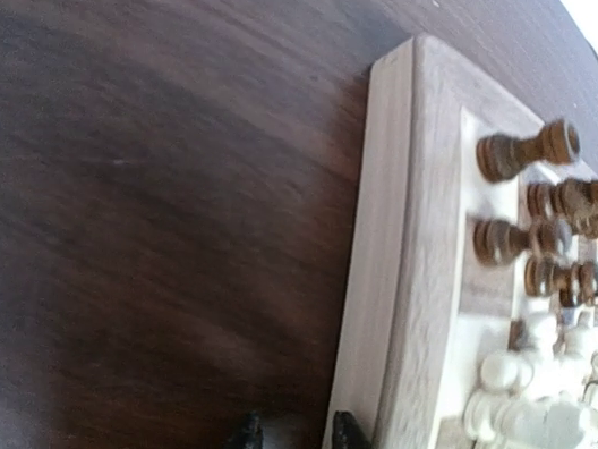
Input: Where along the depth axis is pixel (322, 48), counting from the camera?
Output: About 0.12m.
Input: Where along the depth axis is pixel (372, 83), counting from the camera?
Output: About 0.12m.
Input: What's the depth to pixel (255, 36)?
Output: About 0.11m.
